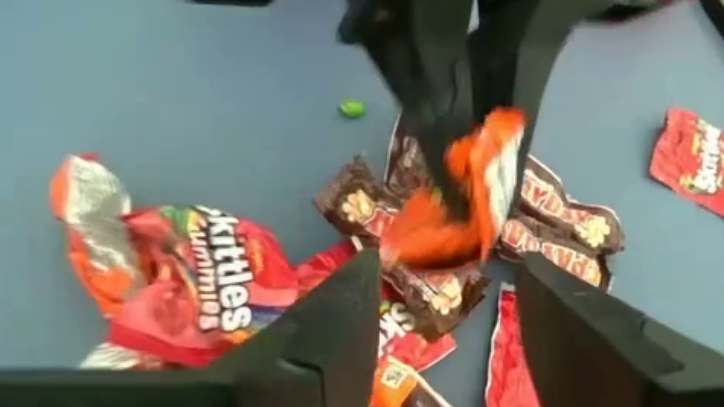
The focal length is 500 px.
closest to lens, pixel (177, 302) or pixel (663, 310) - pixel (177, 302)
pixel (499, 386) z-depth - 0.220 m
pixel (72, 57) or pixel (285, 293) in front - pixel (285, 293)
